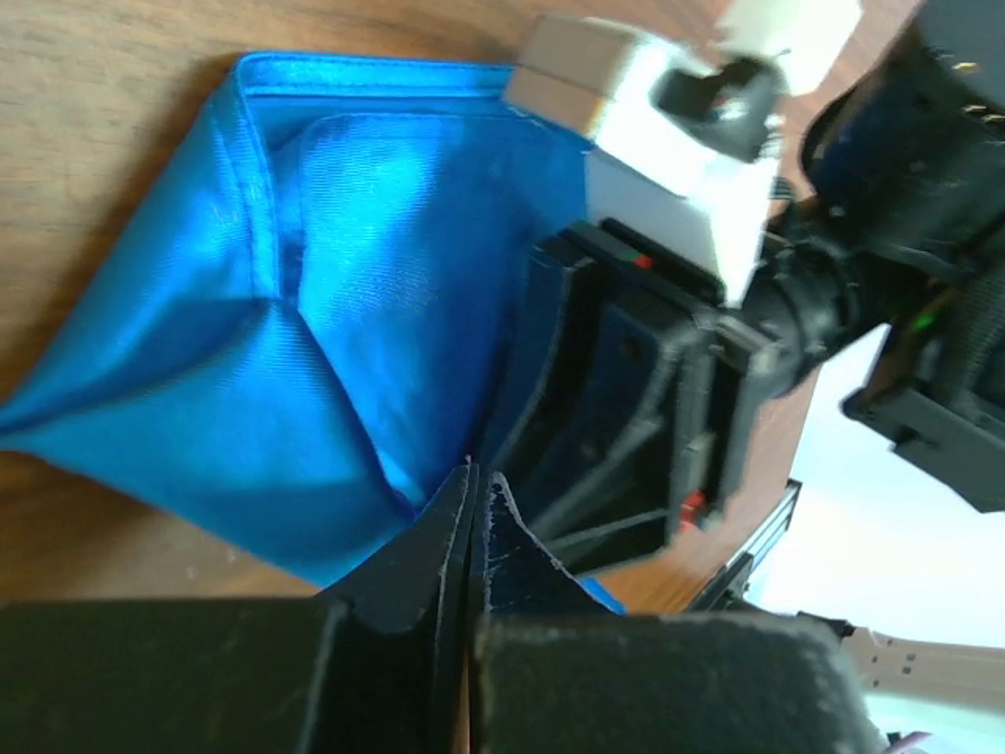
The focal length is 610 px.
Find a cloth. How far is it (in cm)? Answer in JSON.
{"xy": [274, 365], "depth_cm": 12.5}
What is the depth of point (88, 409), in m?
0.104
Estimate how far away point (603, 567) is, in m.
0.210
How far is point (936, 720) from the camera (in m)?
0.411
